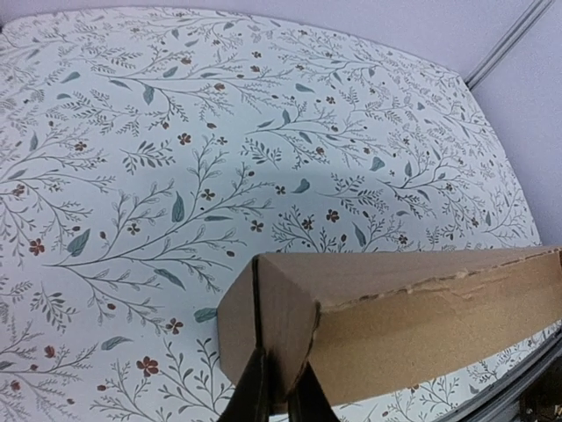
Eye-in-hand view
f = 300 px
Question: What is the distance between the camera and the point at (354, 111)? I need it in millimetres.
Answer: About 449 mm

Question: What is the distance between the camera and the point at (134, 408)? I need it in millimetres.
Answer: About 204 mm

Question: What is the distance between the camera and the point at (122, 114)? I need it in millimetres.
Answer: About 327 mm

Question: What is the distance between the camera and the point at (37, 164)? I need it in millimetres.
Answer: About 267 mm

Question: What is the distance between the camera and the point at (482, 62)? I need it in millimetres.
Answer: About 646 mm

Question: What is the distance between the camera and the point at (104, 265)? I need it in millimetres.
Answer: About 251 mm

